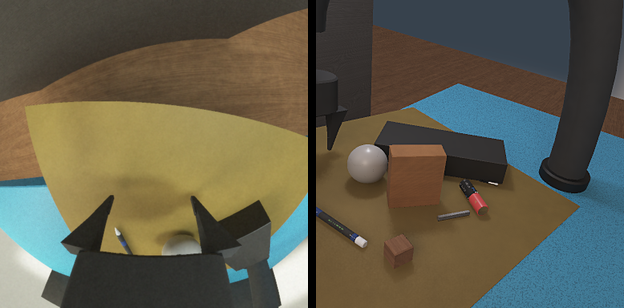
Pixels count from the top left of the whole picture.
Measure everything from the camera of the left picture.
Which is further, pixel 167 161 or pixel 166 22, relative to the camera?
pixel 166 22

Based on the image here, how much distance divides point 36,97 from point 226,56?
1549mm

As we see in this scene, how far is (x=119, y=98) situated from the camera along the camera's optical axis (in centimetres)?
94.3

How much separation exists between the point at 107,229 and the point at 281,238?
1.416 feet

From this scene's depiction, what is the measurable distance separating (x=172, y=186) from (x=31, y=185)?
0.708 feet

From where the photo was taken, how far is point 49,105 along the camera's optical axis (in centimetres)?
10.8

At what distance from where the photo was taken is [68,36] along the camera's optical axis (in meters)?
0.311

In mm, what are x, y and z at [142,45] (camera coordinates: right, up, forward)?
(-62, 665, 723)

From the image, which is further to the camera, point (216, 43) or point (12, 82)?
point (216, 43)

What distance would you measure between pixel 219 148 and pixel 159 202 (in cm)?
8.7

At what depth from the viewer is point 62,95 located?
0.922 meters

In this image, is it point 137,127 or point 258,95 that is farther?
point 258,95

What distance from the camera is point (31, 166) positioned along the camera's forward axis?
1.301 m

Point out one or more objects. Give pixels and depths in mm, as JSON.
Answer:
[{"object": "ball", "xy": [181, 245], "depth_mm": 158}, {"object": "box", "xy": [249, 235], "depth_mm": 133}, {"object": "pen", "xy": [123, 241], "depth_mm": 200}]

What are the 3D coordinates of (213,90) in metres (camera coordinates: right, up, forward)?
(0.414, 0.437, 0.883)

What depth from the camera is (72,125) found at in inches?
4.65

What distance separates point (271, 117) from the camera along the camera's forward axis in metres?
0.926

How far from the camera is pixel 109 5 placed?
0.723 ft
